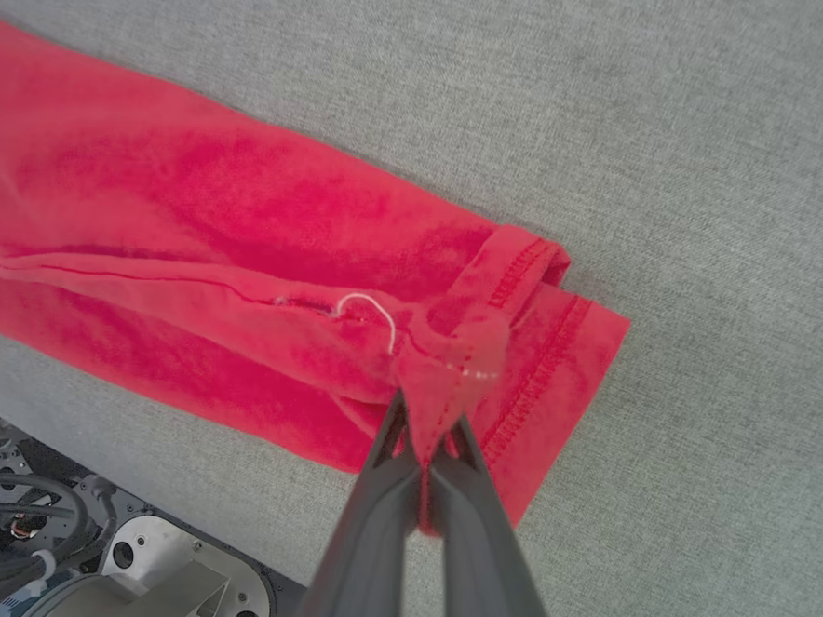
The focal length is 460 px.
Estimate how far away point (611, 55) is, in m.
0.15
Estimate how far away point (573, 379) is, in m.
0.14
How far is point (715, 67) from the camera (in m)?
0.15
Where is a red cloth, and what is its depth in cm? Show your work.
Position in the image: (161, 232)
Endpoints: (133, 390), (242, 115)
Apparent size = sqrt((242 - 133)^2 + (390 - 115)^2) = 296 px
Real size ≈ 11.8 cm
Distance from the camera = focal length * real size / apparent size = 460 * 11.8 / 296 = 18.3 cm
